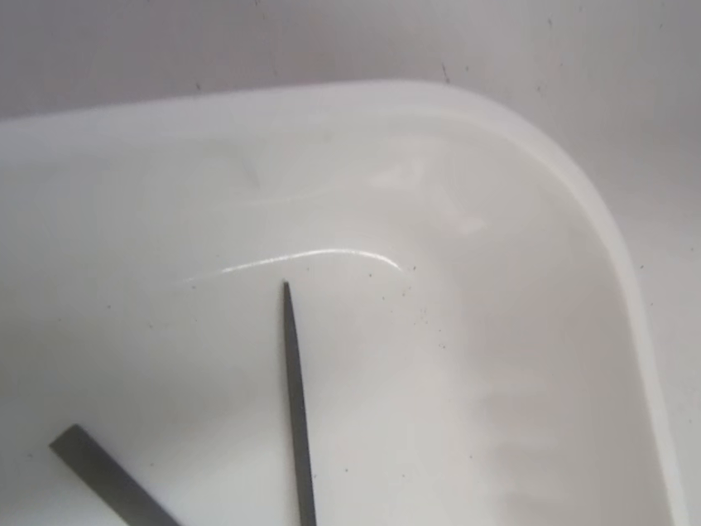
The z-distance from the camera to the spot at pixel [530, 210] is one hundred eighty-seven millimetres.
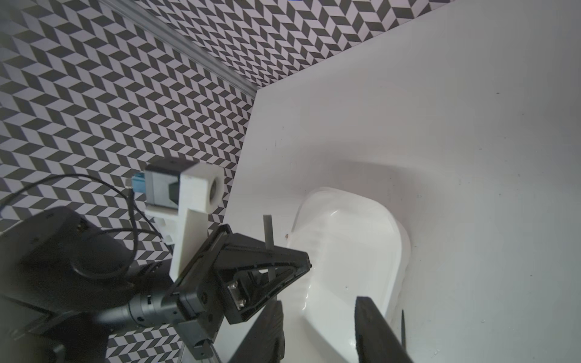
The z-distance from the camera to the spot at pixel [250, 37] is four hundred ninety-two millimetres.
